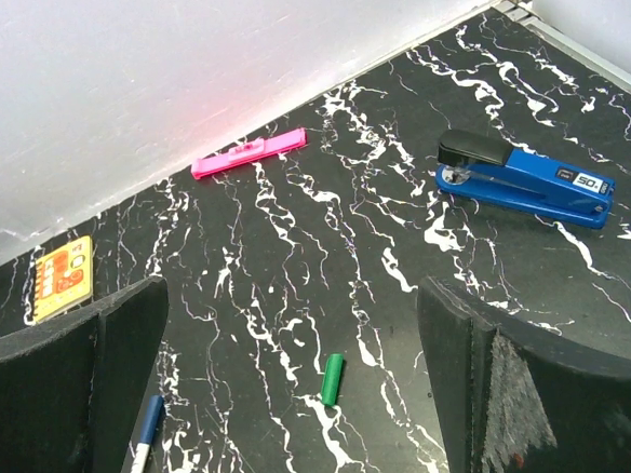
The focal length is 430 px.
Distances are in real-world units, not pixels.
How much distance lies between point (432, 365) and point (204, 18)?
1.632 feet

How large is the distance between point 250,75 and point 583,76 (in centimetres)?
39.0

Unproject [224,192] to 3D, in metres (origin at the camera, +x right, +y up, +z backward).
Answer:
(-0.115, 0.055, -0.538)

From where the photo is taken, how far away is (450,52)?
1.784 feet

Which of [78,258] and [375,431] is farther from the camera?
[78,258]

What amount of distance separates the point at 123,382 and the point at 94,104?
514 millimetres

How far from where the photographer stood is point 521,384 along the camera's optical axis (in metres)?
0.078

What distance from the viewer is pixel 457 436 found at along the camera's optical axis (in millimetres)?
110

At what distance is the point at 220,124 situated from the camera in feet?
1.940

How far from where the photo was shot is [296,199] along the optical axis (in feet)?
1.604

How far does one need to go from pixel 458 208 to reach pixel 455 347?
12.59 inches

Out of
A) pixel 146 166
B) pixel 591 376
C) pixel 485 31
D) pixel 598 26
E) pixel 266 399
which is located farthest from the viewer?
pixel 146 166

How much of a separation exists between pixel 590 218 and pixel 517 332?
320 millimetres

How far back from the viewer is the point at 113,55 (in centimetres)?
49.4

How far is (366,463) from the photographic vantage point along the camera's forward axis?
313mm

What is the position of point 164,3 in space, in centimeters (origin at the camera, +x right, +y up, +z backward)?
(-16.9, 26.0, -47.1)

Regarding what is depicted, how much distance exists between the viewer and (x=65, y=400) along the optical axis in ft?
0.275

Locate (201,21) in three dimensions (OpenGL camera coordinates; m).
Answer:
(-0.134, 0.253, -0.496)

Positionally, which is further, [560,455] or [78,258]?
[78,258]

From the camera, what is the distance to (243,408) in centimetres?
36.9

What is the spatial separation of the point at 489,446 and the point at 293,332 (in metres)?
0.312

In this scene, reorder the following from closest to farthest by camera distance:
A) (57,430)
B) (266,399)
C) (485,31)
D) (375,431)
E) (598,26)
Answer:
(57,430)
(375,431)
(266,399)
(598,26)
(485,31)

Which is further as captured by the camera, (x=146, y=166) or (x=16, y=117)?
(x=146, y=166)
